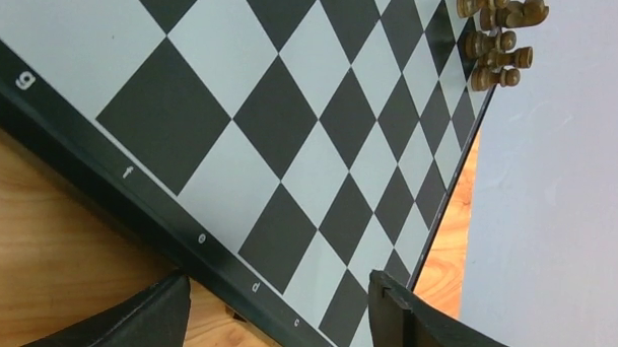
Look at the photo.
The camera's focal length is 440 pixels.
Distance from the jaw tips to the board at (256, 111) along the approach axis? A rough figure will do.
0.04 m
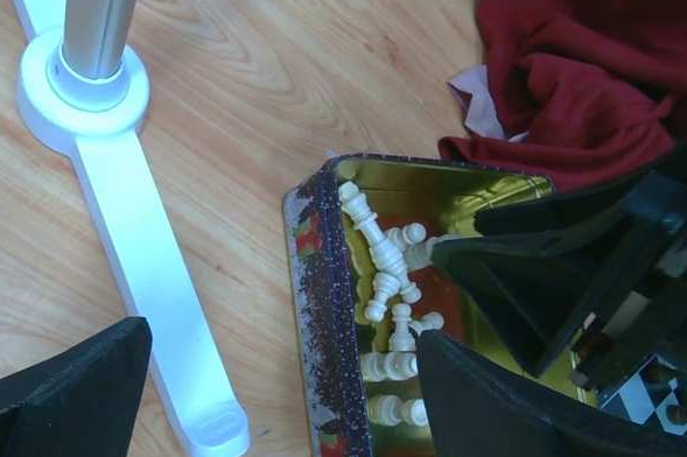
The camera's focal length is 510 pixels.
Distance from the jaw tips to the small cream pawn at (400, 341) along the approach axis? A rough figure will do.
0.08 m
